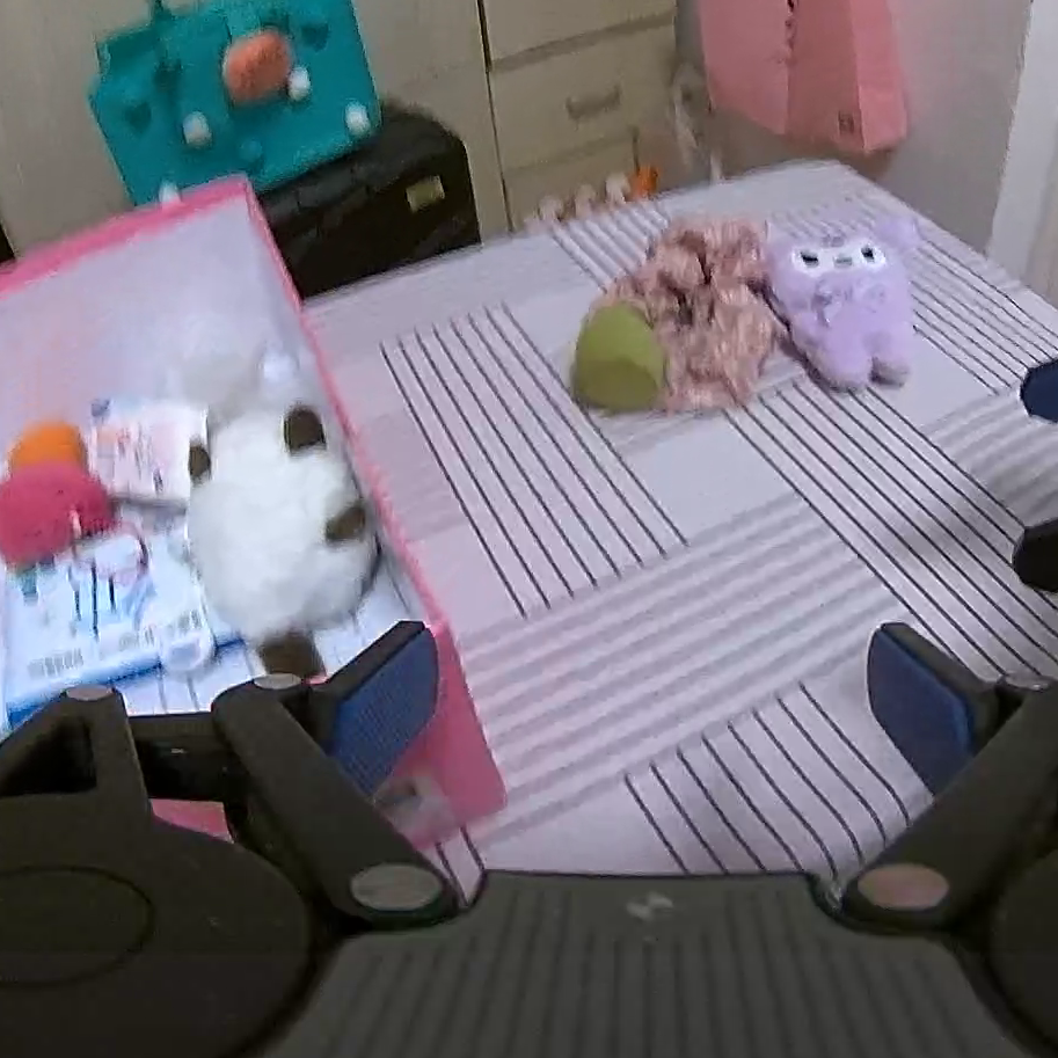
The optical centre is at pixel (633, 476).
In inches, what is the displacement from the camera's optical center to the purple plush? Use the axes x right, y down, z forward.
(3.8, -2.7, 15.9)
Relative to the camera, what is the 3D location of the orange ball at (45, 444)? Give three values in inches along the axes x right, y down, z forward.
(-11.0, 0.1, 13.2)
